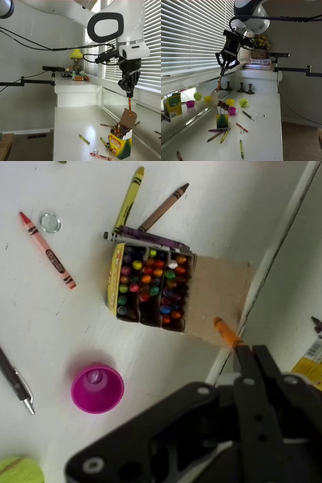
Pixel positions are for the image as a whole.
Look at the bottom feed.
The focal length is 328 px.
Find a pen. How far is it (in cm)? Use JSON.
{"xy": [1, 362], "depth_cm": 35.8}
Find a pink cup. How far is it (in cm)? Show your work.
Location: (97, 388)
Edges: (82, 410), (113, 368)
Size in the image = sqrt((113 - 82)^2 + (410 - 368)^2) = 52 px
Actual size ≈ 6.1 cm
Distance from the camera = focal length * actual size / size in the image = 328 * 6.1 / 52 = 38.5 cm
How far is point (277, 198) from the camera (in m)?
0.442
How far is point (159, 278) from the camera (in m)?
0.304
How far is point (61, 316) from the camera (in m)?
0.376
